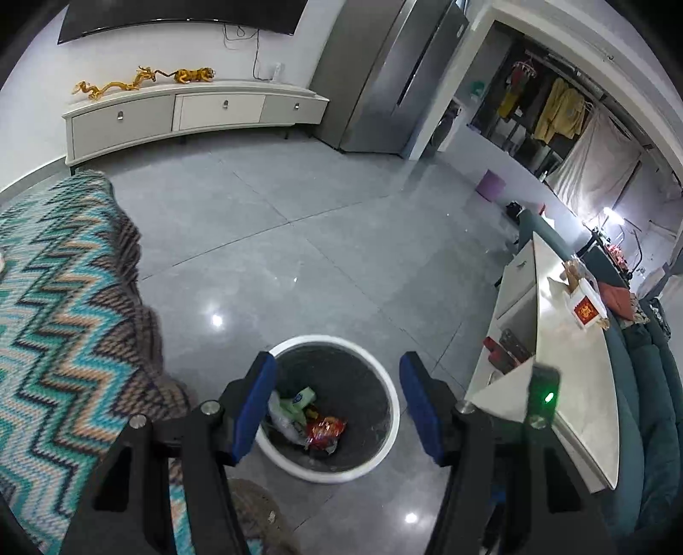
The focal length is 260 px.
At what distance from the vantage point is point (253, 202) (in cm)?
107.4

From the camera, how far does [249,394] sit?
0.084 m

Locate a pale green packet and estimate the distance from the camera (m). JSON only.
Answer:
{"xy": [299, 399], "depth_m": 0.498}

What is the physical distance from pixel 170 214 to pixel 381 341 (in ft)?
3.055

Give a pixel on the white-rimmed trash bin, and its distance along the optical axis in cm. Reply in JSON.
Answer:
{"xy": [375, 463], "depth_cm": 32.3}

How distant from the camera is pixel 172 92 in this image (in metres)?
0.846

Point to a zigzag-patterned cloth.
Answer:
[64,320]

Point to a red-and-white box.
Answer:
(586, 310)

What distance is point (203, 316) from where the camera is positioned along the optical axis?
0.664 m

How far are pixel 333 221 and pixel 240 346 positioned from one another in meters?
0.739

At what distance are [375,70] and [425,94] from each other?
30.97 inches

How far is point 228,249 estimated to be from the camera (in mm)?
852

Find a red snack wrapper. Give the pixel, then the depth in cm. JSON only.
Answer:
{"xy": [327, 429], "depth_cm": 47.1}

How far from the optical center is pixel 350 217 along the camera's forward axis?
1.264m

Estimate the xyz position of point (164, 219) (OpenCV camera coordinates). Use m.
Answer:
(-0.669, -0.264, 0.829)

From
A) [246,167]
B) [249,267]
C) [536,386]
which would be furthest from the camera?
[246,167]

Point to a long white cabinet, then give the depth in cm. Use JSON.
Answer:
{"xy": [192, 115], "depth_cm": 105.4}

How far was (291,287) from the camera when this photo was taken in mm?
847

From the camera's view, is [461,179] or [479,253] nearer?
[479,253]

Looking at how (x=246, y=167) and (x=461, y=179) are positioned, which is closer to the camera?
(x=246, y=167)

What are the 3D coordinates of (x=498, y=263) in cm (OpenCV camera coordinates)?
(117.0, -18.0, 165.1)

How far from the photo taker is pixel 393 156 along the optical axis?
235.6 cm

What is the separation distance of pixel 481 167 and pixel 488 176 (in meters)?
0.503
